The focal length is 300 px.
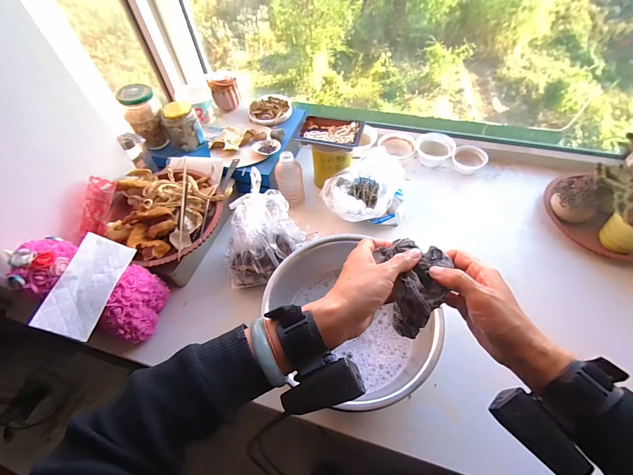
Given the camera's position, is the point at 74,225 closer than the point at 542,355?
No

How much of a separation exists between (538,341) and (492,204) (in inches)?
21.94

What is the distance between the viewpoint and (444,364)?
52.9 cm

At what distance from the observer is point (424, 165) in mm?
841

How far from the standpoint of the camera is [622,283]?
1.938 ft

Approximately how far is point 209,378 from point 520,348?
271 mm

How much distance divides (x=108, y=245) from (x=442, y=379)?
0.615 m

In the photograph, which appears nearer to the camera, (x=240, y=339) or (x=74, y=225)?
(x=240, y=339)

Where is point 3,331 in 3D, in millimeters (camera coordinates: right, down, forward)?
(-785, 235, 760)

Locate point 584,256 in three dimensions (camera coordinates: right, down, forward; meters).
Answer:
(0.552, 0.040, 0.624)

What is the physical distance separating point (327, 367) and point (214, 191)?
51.5 centimetres

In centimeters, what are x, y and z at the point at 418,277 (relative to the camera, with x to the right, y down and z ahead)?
(10.8, 4.3, 32.0)

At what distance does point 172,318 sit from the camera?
622mm

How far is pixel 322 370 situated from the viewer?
268 mm

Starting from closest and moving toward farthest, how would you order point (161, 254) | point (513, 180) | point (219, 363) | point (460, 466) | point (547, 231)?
point (219, 363) < point (460, 466) < point (161, 254) < point (547, 231) < point (513, 180)

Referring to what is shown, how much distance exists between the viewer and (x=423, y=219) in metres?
0.742

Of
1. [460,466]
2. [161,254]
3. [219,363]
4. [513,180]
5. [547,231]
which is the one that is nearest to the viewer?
[219,363]

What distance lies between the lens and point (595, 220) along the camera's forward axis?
667 mm

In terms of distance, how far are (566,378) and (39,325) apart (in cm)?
66.1

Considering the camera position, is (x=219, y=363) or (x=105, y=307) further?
(x=105, y=307)

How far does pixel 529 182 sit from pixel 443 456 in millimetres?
646

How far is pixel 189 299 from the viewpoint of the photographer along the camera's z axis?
640 millimetres

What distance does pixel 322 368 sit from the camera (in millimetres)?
268
